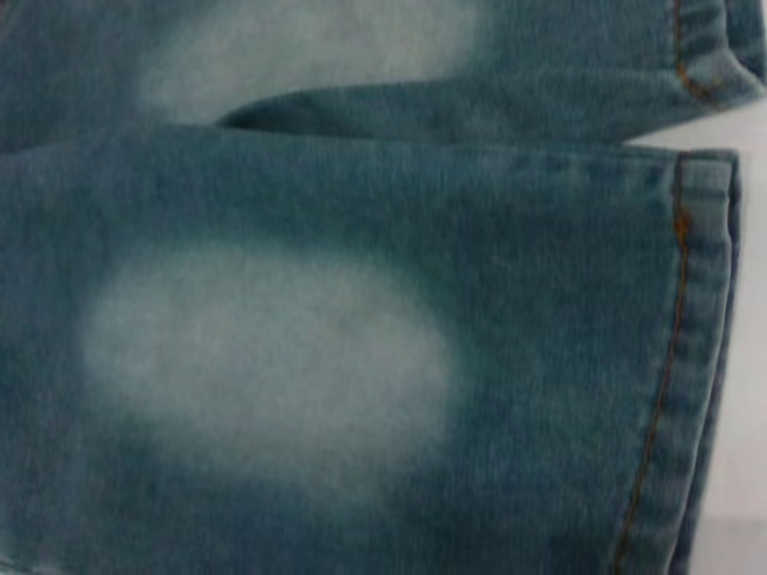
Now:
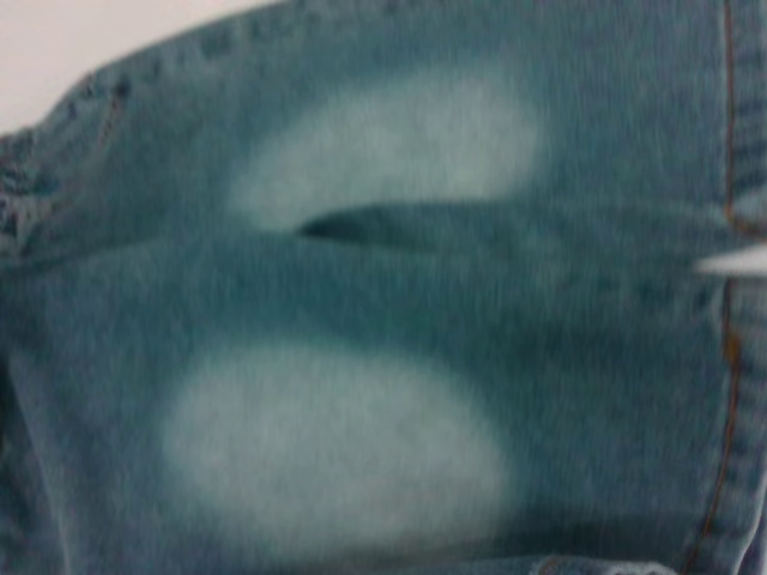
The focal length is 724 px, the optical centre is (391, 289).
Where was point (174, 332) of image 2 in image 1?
[87, 246]
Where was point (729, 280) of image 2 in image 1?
[681, 155]
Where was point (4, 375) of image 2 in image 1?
out of view
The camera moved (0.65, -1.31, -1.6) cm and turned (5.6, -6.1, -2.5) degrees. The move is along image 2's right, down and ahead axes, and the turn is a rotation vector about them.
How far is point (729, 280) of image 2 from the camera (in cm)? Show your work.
In image 1: (681, 155)
Lens distortion: small
With the camera's turn undone = (681, 155) rotated by (-5.6, 6.1, 2.5) degrees = (775, 237)
Parallax in x = 775 - 729 = 46 px
Pixels from centre = 775 - 391 = 384 px
Depth = (focal length * move right - pixels from centre * move ahead) / parallax = (724 * 0.65 - 384 * (-1.6)) / 46 = (470.6 - (-614.4)) / 46 = 1085 / 46 = 23.6 cm
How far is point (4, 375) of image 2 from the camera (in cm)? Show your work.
In image 1: out of view, so can't triangulate
Depth ~ 41.1 cm
